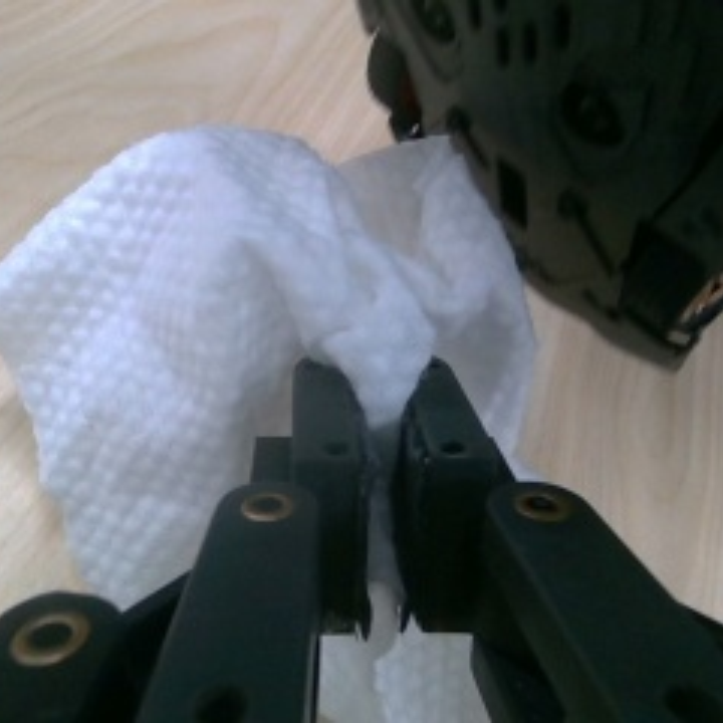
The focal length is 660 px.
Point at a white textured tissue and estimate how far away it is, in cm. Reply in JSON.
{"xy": [236, 257], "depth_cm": 9.0}
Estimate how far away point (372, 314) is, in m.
0.090
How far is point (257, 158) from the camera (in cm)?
9.7
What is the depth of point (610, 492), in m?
0.163
